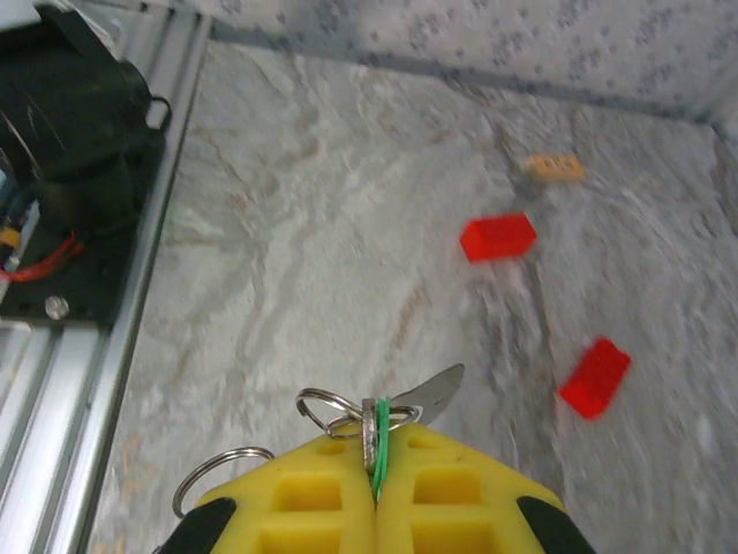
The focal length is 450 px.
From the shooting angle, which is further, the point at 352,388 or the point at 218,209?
the point at 218,209

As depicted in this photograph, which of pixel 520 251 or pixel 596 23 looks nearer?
pixel 520 251

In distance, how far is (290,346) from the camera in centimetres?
33.3

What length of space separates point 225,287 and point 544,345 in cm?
26.7

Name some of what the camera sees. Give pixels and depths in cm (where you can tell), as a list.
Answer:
- keyring (326, 406)
- green key (382, 441): 7.8 cm

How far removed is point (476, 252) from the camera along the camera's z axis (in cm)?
40.1

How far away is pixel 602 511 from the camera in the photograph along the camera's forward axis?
0.317 meters

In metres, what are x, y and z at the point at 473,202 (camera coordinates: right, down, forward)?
(0.104, -0.076, 0.458)

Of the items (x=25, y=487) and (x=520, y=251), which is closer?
(x=25, y=487)

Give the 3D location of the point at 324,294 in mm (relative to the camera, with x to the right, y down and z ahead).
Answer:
(-37, 14, 363)

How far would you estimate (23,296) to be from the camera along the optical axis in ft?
0.981

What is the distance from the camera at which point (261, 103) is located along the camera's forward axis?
0.468 meters

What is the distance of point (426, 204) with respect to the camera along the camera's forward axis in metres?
0.441

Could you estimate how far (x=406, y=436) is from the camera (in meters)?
0.084

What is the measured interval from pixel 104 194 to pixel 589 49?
0.608m

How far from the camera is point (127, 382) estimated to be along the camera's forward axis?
29.5cm

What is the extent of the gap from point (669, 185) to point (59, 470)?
66.4cm

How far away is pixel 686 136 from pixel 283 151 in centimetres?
56.6
